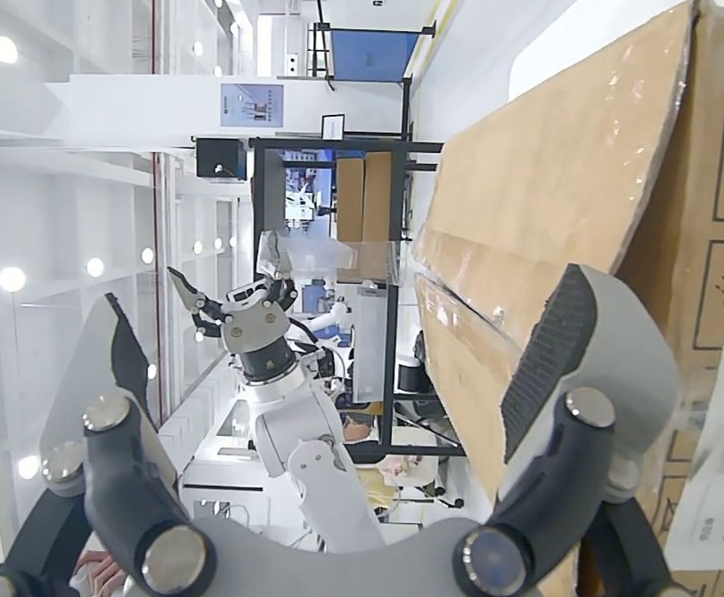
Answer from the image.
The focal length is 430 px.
Tell me the distance from the camera to point <374, 373>. Measure in inches. Digits only. 44.8
Give the depth of point <273, 354> relative to the camera. Measure in inches. Digits only. 19.2
distance camera the box near <553, 179>
Measure in inches. Digits only. 7.3
Does point <626, 167> appear closer to the camera than point <426, 552> in this picture? (yes/no) no
Of the two, point <87, 116> and point <683, 197>, which one is farther back? point <87, 116>
